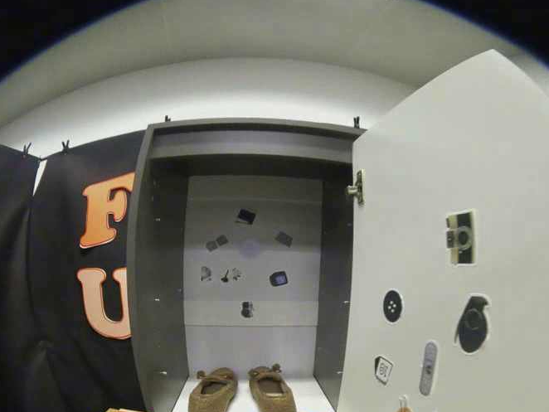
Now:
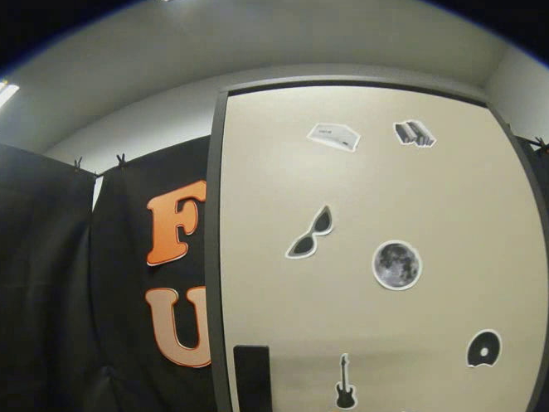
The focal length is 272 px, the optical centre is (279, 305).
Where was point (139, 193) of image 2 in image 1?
[78, 180]
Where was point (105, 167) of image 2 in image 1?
[49, 151]
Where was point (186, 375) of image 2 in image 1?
[112, 347]
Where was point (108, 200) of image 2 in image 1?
[48, 183]
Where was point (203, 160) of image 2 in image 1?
[136, 155]
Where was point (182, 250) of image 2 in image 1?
[110, 235]
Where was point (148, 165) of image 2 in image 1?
[88, 153]
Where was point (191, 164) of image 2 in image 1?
[127, 155]
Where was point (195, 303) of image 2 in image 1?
[120, 282]
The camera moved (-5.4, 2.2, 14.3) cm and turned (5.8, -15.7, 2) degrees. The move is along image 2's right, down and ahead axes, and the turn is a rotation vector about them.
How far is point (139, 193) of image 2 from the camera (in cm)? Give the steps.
Same point in image 1: (78, 180)
Lens distortion: too large to triangulate
Estimated depth ~ 89.6 cm
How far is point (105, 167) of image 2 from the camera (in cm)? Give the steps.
Same point in image 1: (49, 151)
Lens distortion: too large to triangulate
Estimated depth ~ 96.6 cm
